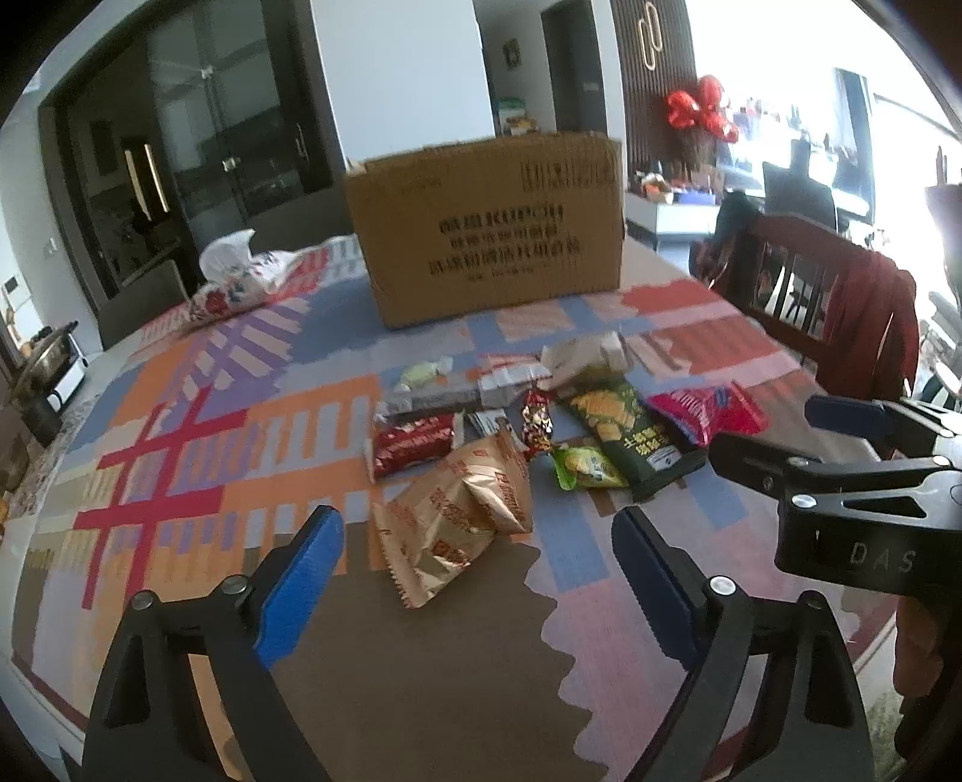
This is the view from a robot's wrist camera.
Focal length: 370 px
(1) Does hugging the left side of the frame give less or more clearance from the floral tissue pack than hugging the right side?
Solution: less
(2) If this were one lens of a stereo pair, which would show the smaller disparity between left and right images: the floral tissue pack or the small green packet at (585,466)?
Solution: the floral tissue pack
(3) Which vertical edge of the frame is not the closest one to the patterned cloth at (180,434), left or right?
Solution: right
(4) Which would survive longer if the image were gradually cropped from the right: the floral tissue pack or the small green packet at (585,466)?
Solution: the floral tissue pack
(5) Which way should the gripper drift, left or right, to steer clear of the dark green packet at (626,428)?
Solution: left
